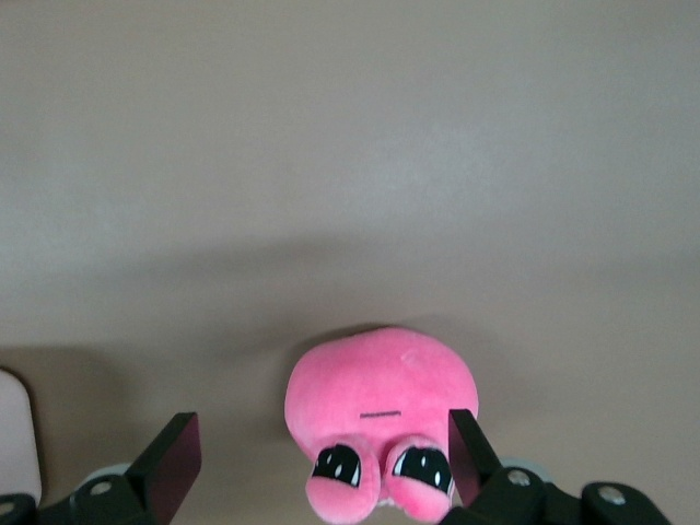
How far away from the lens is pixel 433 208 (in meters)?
0.47

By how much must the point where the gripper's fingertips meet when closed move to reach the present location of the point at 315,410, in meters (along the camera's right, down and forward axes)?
(-0.022, 0.070, 0.212)

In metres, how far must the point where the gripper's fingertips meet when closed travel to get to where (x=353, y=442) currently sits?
0.20

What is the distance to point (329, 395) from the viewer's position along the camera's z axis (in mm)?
373

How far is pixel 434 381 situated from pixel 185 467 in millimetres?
281

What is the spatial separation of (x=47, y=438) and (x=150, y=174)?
344mm

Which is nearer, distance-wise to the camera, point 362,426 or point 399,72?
point 362,426

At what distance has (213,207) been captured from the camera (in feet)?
1.55

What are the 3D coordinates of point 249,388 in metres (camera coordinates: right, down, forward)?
(-0.121, 0.147, 0.498)

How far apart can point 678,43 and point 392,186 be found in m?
0.34

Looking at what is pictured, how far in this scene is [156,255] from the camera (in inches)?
18.89

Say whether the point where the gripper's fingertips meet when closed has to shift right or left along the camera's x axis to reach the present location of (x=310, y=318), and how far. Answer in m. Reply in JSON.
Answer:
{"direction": "left", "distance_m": 0.038}

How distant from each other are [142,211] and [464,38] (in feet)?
1.31

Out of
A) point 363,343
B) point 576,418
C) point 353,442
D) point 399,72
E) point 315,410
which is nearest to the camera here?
point 353,442

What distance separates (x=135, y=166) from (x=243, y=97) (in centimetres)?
14.3

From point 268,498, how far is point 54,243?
1.288 ft

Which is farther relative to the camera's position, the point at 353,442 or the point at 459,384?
the point at 459,384

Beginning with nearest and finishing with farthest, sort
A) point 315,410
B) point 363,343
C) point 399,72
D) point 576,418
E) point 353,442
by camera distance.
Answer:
point 353,442
point 315,410
point 363,343
point 399,72
point 576,418

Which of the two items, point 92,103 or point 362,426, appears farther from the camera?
point 92,103

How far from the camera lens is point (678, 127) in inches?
17.91

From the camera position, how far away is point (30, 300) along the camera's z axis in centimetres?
48.7

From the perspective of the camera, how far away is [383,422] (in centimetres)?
35.2

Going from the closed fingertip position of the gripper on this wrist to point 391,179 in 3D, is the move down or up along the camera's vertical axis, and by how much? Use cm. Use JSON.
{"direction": "up", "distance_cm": 15.3}

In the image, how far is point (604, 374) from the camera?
0.49 metres

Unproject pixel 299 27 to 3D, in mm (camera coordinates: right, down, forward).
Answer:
(-57, -252, 449)

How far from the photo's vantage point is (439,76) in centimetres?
45.2

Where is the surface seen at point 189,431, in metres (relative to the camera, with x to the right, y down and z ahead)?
(-0.054, 0.056, 0.140)
